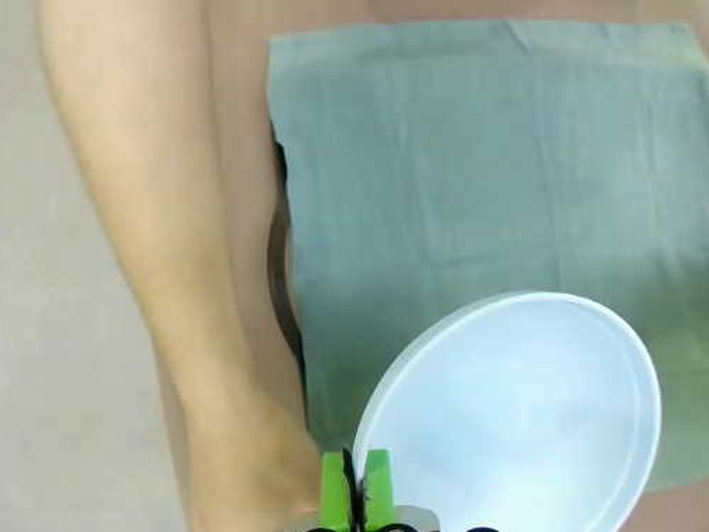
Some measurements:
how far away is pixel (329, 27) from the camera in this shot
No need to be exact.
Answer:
Pixel (329, 27) sits about 38 cm away.
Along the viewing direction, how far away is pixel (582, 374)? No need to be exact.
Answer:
Estimated at 16 cm.
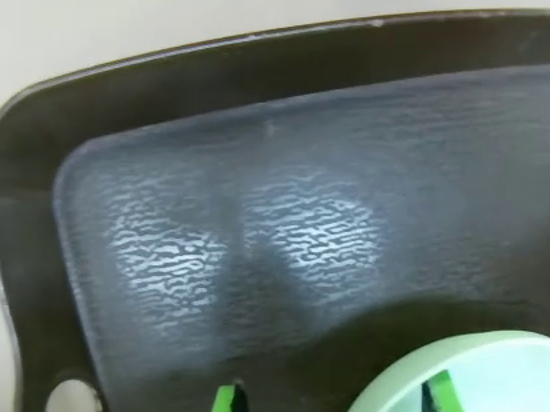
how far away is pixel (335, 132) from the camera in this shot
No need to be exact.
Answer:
Pixel (335, 132) sits about 17 cm away.
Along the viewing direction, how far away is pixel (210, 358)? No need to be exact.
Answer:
Estimated at 17 cm.
